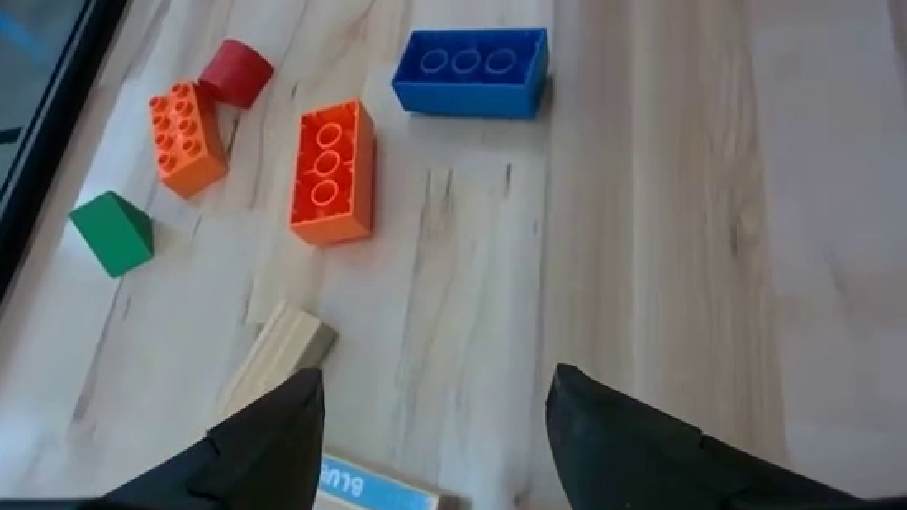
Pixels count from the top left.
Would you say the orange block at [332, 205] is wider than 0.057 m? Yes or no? no
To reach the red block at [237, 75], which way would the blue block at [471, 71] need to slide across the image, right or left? left
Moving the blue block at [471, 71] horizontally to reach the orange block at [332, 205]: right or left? left
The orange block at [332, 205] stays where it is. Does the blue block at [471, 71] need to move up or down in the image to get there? down
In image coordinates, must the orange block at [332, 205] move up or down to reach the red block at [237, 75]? up
